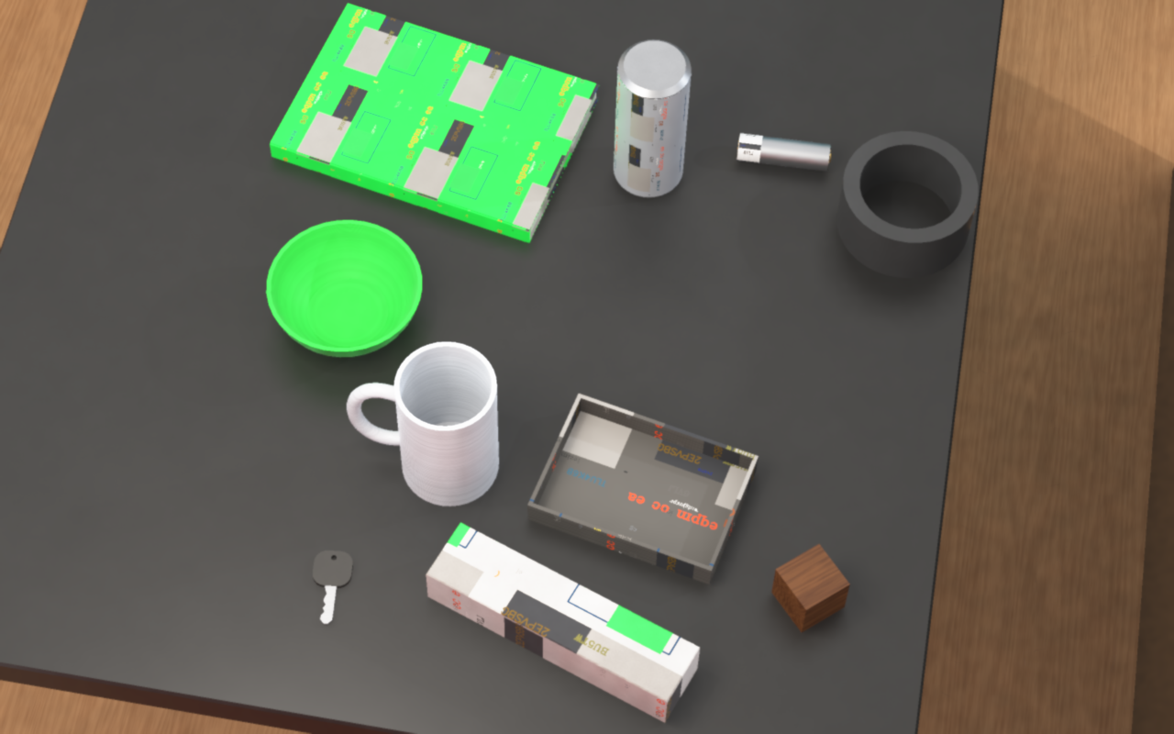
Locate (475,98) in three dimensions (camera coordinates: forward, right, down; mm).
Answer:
(1976, -86, -207)

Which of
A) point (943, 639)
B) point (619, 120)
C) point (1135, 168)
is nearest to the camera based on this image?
point (619, 120)

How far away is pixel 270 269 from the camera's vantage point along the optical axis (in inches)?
73.41

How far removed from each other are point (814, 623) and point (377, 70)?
0.562 meters

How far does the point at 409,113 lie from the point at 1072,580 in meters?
0.984

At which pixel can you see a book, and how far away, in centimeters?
(436, 122), 196.4 centimeters

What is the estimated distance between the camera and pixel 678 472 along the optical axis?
6.002ft

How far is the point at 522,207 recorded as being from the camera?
192.6 cm

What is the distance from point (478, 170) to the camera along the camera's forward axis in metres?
1.942

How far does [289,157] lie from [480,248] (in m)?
0.166

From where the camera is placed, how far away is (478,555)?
1.756 m

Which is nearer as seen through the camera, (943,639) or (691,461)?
(691,461)

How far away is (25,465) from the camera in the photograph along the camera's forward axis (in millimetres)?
1827

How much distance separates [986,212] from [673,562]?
1.157 m

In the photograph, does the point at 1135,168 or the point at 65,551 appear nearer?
the point at 65,551

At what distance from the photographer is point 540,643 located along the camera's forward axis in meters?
1.739

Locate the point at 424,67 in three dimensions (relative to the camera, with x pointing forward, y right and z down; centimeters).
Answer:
(199.1, -12.6, -23.3)

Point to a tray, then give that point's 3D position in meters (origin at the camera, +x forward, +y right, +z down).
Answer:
[643,488], at (1.822, 0.040, 0.086)

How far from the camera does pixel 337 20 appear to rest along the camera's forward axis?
6.674ft
